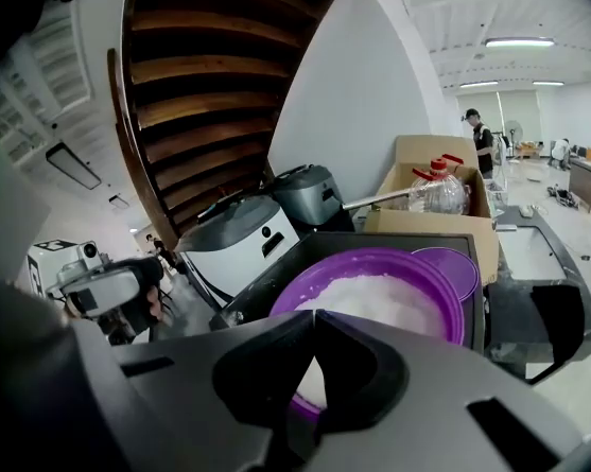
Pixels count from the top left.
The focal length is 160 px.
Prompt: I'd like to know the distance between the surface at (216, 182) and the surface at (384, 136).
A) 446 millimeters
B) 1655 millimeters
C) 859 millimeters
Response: B

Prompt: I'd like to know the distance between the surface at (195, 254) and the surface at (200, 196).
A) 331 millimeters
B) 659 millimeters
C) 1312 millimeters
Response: C

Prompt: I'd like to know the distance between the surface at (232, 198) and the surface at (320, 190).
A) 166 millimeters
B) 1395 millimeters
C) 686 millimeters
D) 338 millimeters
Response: C

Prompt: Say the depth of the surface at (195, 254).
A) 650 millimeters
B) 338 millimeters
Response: A

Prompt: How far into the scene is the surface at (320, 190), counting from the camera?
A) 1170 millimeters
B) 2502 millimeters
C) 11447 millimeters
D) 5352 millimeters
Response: A

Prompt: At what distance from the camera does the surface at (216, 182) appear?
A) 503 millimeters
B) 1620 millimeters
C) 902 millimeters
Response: B

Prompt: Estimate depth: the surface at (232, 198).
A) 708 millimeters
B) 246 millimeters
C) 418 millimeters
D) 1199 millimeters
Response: A

